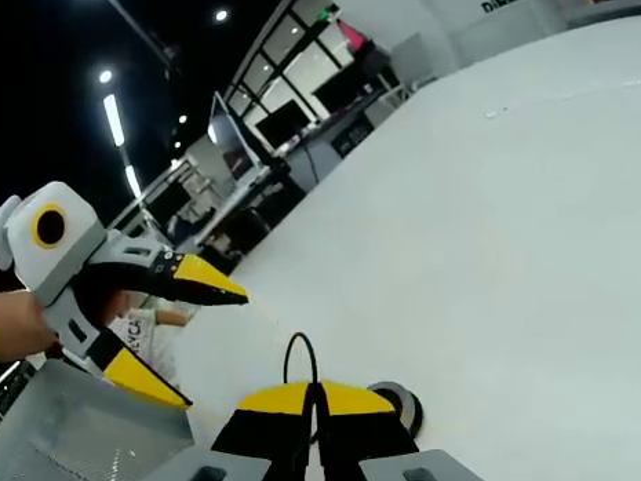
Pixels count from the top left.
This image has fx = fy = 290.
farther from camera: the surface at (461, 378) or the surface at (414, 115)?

The surface at (414, 115).

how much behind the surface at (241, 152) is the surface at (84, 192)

232.0 cm.

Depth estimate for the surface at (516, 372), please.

11.8 cm.

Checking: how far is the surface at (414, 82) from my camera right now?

193.4 cm.

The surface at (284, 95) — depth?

376.1 cm.

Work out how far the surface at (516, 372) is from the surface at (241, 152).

74.9 cm.

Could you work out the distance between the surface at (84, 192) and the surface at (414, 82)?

419.6 cm.

